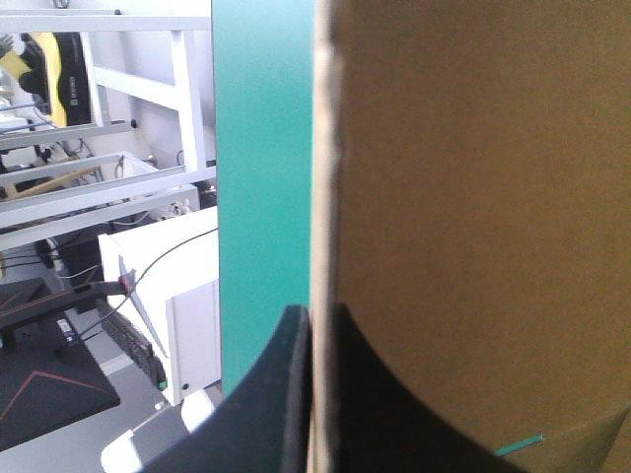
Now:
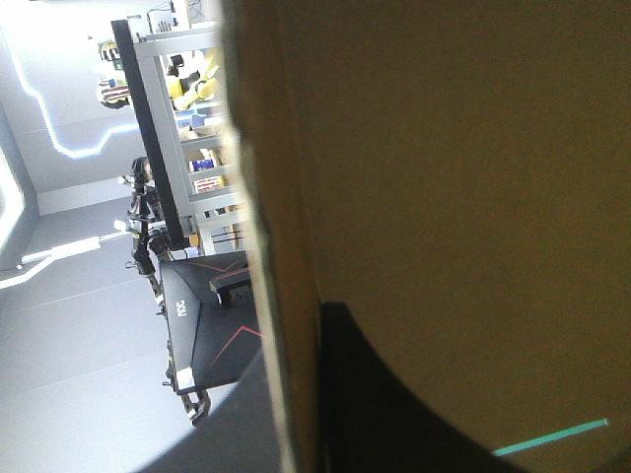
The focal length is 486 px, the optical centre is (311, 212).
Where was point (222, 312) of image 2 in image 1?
[5, 357]
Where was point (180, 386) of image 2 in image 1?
out of view
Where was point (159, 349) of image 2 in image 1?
out of view
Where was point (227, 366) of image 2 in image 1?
[16, 423]
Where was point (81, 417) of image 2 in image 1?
out of view
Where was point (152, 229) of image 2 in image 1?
out of view
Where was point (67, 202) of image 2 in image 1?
out of view
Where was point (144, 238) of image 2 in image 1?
out of view
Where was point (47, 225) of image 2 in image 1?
out of view
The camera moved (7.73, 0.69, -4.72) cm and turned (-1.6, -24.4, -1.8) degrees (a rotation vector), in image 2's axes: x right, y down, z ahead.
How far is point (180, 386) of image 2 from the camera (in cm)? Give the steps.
Same point in image 1: out of view, so can't triangulate
Depth ≈ 138.9 cm
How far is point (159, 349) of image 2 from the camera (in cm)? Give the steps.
Same point in image 1: out of view, so can't triangulate
Depth ≈ 308.2 cm
